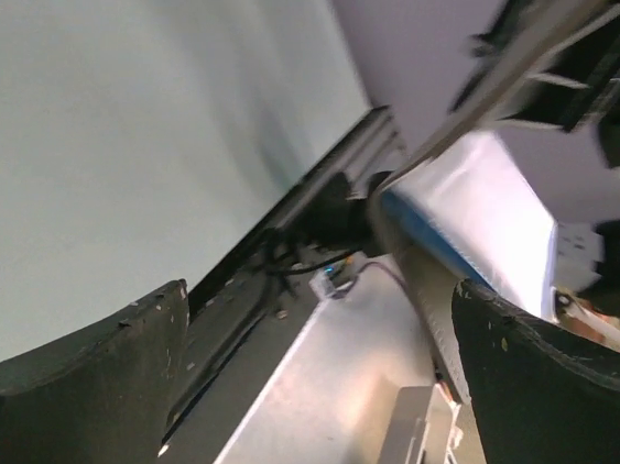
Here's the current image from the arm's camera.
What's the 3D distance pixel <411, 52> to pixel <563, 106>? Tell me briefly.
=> Straight line: 22.1 inches.
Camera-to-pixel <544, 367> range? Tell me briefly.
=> I'd say 3.3 inches.
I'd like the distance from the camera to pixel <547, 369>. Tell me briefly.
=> Somewhere near 3.3 inches.
